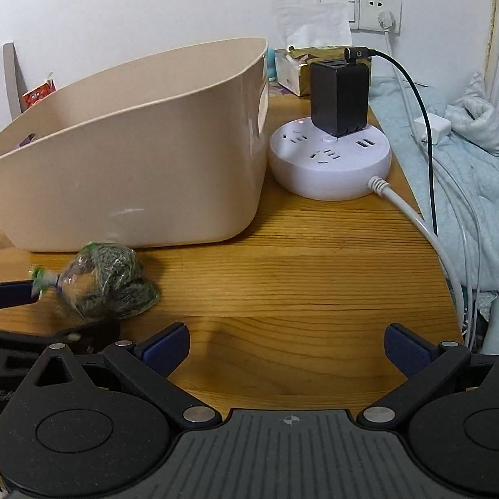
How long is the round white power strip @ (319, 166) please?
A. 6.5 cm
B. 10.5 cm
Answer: B.
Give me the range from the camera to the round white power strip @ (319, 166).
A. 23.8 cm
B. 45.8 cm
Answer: A.
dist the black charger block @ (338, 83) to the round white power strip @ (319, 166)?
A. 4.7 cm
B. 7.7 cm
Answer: B.
